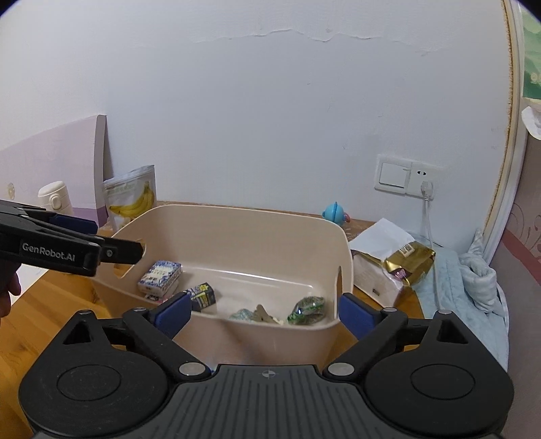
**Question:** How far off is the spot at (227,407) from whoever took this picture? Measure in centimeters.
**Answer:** 4.4 cm

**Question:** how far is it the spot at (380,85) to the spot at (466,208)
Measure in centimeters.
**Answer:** 41.2 cm

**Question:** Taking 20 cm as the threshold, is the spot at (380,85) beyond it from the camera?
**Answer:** yes

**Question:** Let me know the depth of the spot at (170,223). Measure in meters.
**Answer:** 0.398 m

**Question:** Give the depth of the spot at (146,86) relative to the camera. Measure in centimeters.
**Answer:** 54.9 cm

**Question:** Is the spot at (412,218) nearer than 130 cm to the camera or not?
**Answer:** yes

